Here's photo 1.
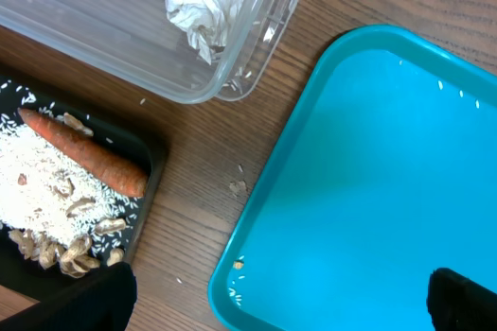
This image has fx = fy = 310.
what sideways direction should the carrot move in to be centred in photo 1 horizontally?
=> right
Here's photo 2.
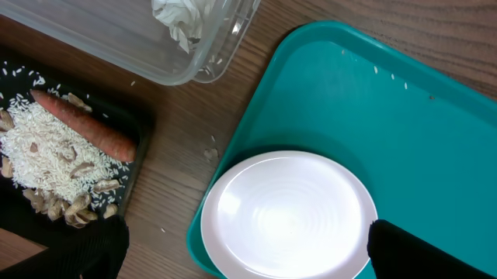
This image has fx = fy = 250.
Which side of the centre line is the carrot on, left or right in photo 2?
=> left
